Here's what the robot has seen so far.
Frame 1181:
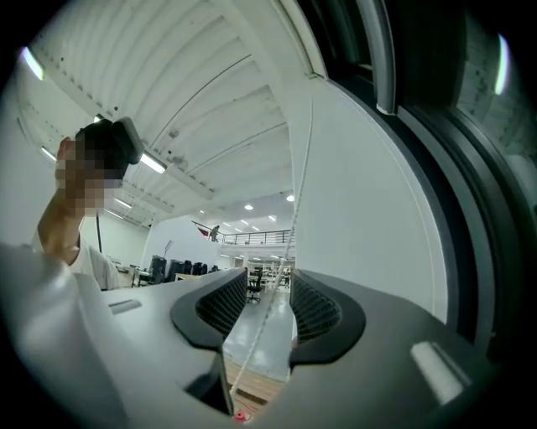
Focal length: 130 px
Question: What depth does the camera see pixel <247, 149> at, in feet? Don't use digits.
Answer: five feet

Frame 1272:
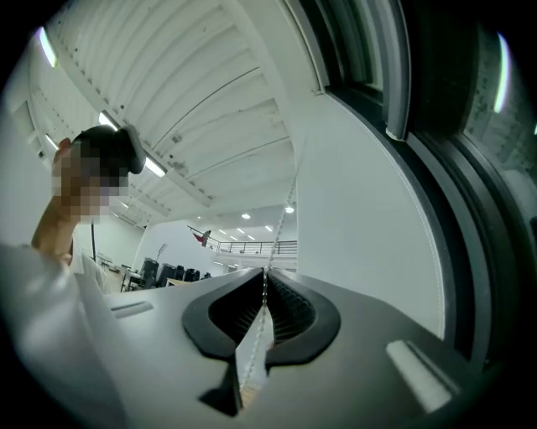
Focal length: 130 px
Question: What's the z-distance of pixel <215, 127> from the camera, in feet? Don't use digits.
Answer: four feet

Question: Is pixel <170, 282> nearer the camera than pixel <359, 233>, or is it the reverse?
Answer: pixel <359, 233>

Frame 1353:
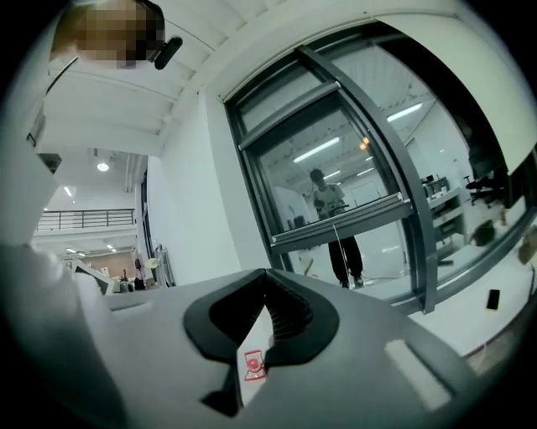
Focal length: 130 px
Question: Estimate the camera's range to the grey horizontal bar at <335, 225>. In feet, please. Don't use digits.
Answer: two feet

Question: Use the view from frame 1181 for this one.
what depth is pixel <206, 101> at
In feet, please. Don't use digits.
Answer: three feet

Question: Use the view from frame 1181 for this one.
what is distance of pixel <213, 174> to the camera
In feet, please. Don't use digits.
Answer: six feet

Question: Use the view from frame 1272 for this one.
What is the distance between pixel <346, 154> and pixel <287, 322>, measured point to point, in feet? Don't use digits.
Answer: one foot

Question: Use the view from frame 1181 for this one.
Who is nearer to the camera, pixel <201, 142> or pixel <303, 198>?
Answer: pixel <303, 198>

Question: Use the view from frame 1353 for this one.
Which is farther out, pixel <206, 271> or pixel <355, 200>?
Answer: pixel <206, 271>

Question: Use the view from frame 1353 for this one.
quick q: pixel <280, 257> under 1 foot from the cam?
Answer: no

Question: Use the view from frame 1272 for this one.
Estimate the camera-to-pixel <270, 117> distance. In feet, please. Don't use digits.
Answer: three feet

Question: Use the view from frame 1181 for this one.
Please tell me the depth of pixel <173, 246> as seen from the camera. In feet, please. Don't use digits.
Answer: twelve feet

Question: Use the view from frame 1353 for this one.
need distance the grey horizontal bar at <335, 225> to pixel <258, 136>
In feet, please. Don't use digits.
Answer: two feet

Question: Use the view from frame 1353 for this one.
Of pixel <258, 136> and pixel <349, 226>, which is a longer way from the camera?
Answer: pixel <258, 136>

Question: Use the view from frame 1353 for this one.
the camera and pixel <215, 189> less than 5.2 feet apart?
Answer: yes

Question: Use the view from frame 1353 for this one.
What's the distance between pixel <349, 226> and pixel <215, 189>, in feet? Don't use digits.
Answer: two feet

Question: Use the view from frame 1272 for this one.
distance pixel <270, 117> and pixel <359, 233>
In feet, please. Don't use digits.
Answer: four feet

